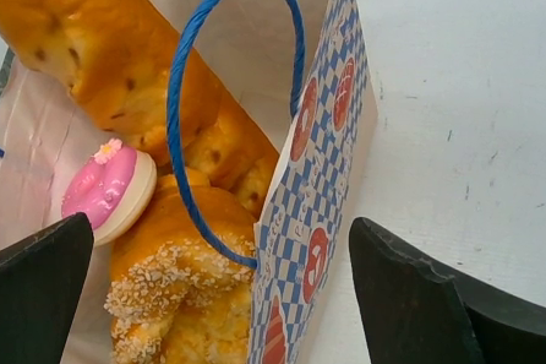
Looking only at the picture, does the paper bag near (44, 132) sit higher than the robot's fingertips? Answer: Yes.
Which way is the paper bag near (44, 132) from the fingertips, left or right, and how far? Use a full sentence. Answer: The side offset from the fingertips to the paper bag near (44, 132) works out to 12.3 centimeters left.
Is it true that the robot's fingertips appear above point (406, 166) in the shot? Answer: No.
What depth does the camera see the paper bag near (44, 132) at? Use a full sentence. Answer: From where the picture was taken, the paper bag near (44, 132) is about 31.6 centimeters away.
